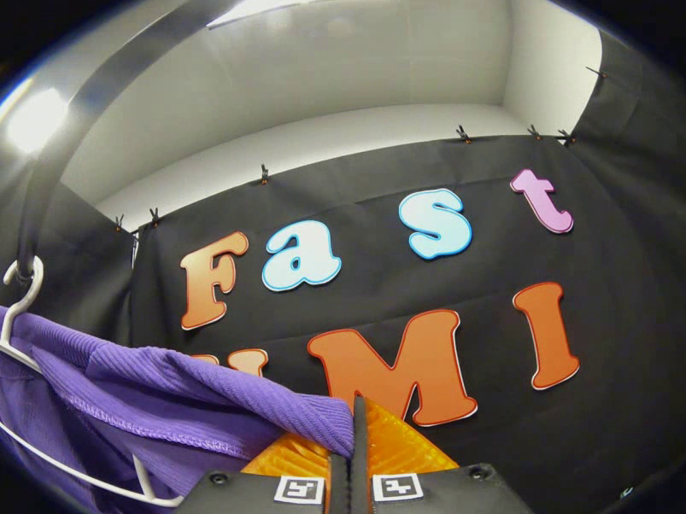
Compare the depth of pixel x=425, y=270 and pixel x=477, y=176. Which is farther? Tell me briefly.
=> Pixel x=477, y=176 is more distant.
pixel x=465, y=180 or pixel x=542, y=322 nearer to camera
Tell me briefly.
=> The closer one is pixel x=542, y=322.
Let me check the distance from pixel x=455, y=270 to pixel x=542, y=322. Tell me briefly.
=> Around 27.1 cm, point to point.
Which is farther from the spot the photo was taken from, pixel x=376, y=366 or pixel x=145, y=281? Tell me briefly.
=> Pixel x=145, y=281 is further away.
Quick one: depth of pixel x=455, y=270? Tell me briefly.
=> I'd say 61.1 cm.
